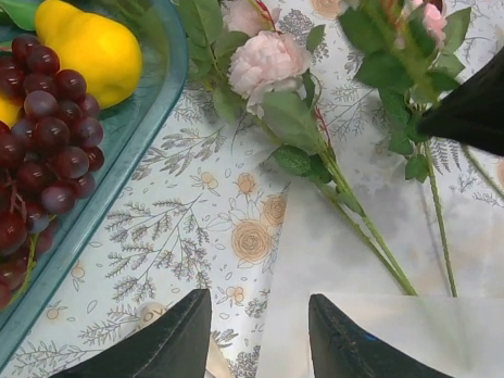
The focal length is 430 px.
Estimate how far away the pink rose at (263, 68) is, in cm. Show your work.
Physical size ≈ 6.2 cm
Opposite edges: (238, 92), (294, 41)
Apparent size = √((294 - 238)² + (92 - 41)²) = 76 px
Distance = focal length × physical size / apparent size = 430 × 6.2 / 76 = 35.1 cm
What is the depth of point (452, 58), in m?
0.46
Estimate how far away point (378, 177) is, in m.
0.47
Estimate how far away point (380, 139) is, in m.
0.47
